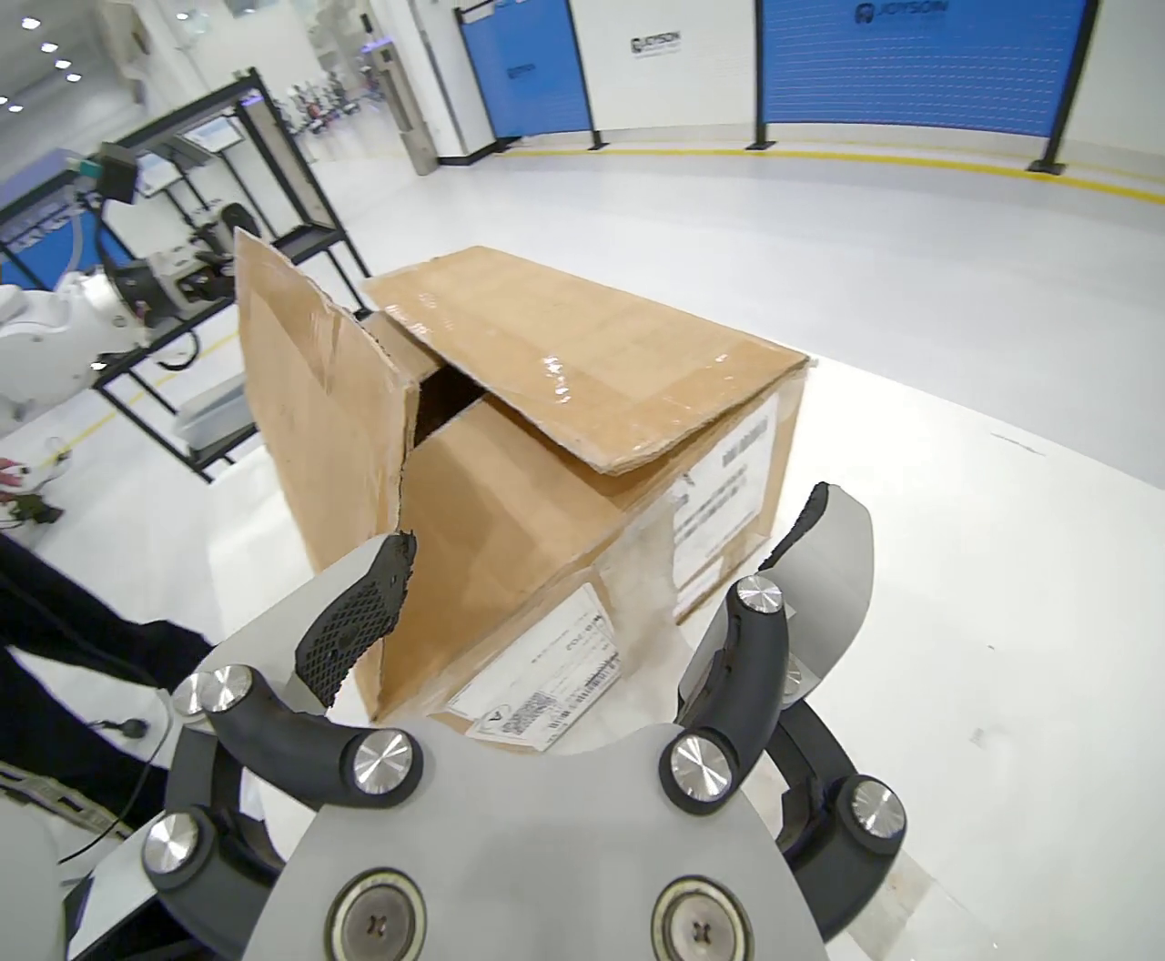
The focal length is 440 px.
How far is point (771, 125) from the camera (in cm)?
246.8
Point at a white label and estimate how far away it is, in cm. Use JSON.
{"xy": [717, 495], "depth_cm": 21.3}
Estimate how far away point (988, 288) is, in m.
1.295
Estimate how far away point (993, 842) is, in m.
0.182
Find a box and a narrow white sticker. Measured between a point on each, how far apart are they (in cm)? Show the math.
Box: pixel (580, 451), depth ≈ 17.3 cm
Narrow white sticker: pixel (702, 581), depth ≈ 26.5 cm
Difference in the image plane ≈ 11.0 cm
Depth difference = 26.5 − 17.3 = 9.2 cm
Total distance = √(difference in the image plane² + depth difference²) = √(11.0² + 9.2²) = 14.3 cm
